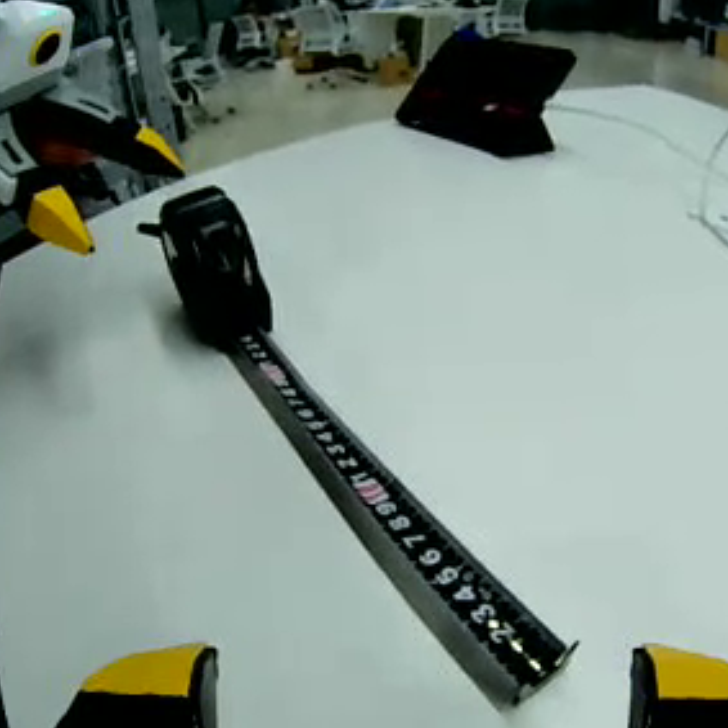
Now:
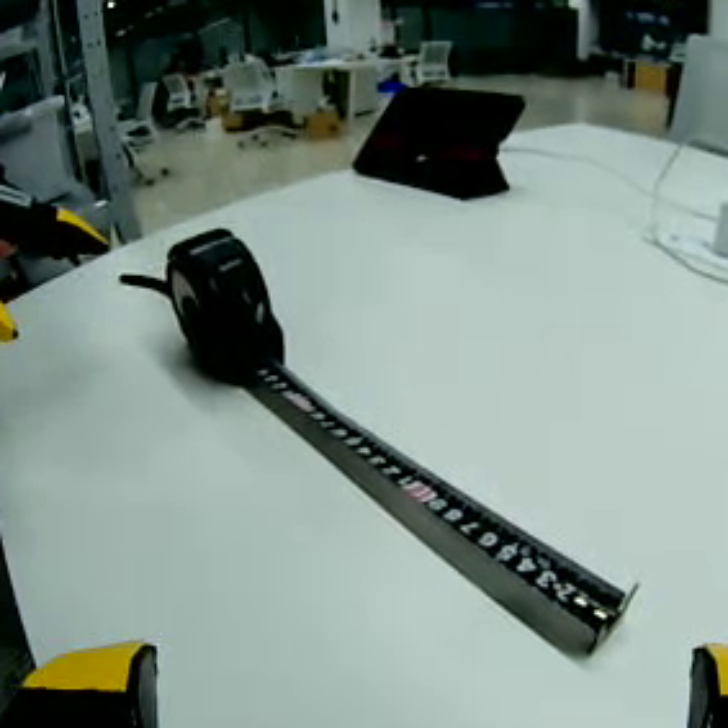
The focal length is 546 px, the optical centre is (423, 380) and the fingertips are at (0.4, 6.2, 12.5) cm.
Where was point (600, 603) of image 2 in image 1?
[536, 652]
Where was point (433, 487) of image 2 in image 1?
[386, 487]
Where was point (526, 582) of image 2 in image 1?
[458, 615]
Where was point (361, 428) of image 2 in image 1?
[329, 410]
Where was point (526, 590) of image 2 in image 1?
[456, 623]
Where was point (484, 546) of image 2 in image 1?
[424, 565]
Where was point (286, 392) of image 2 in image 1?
[264, 363]
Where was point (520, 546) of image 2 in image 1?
[464, 570]
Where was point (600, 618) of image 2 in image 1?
[533, 669]
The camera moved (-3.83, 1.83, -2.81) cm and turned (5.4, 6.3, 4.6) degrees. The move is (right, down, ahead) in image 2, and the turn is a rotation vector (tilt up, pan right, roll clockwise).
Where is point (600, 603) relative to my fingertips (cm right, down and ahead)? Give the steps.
Same point in image 1: (536, 652)
Lens distortion: noticeable, but triangulation still works here
Without the rotation = (536, 652) rotated by (-5.4, -6.3, -4.6) degrees = (503, 705)
Disparity in y = 705 − 603 = 102 px
Pixels from centre = 705 − 380 = 325 px
Depth = (focal length × move down − pixels from centre × move ahead) / disparity = (546 × 1.83 − 325 × (-2.81)) / 102 = (999.18 − (-913.25)) / 102 = 1912.43 / 102 = 18.7 cm
Right of the camera ≈ 6.7 cm
Down from the camera ≈ 8.5 cm
From the fingertips = (right, down, depth) − fingertips = (6.7, 8.5, 18.7) − (0.4, 6.2, 12.5) = (6.3, 2.3, 6.2) cm
Between the fingers? no
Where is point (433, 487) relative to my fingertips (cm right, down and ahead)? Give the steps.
Same point in image 1: (386, 487)
Lens distortion: small
Without the rotation = (386, 487) rotated by (-5.4, -6.3, -4.6) degrees = (335, 549)
Disparity in x = 335 − 433 = -98 px
Pixels from centre = 335 − 423 = -88 px
Depth = (focal length × move right − pixels from centre × move ahead) / disparity = (546 × (-3.83) − (-88) × (-2.81)) / (-98) = (-2091.18 − 247.28) / (-98) = -2338.46 / (-98) = 23.9 cm
Right of the camera = (x − centre x) × depth / focal length = (433 − 423) × 23.9 / 546 = 0.4 cm
Down from the camera = (y − centre y) × depth / focal length = (487 − 380) × 23.9 / 546 = 4.7 cm
From the fingertips = (right, down, depth) − fingertips = (0.4, 4.7, 23.9) − (0.4, 6.2, 12.5) = (0.0, -1.5, 11.4) cm
Between the fingers? no
